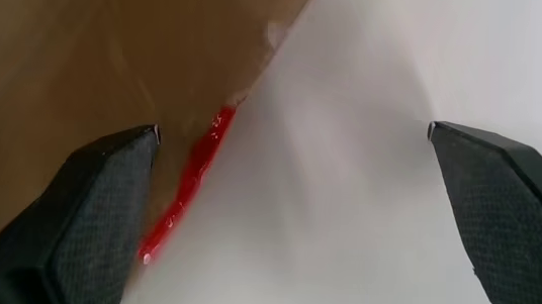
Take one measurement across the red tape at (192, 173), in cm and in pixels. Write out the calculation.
Physical size ≈ 4.4 cm
Opposite edges: (144, 263), (228, 107)
Apparent size = √((228 - 144)² + (263 - 107)²) = 177 px
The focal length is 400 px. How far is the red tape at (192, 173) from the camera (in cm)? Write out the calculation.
Depth = focal length · physical size / apparent size = 400 · 4.4 / 177 = 9.9 cm
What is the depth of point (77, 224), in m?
0.061
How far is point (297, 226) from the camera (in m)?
0.109
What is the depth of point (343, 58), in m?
0.116
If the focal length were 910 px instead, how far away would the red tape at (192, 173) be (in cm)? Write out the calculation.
Depth = focal length · physical size / apparent size = 910 · 4.4 / 177 = 22.6 cm
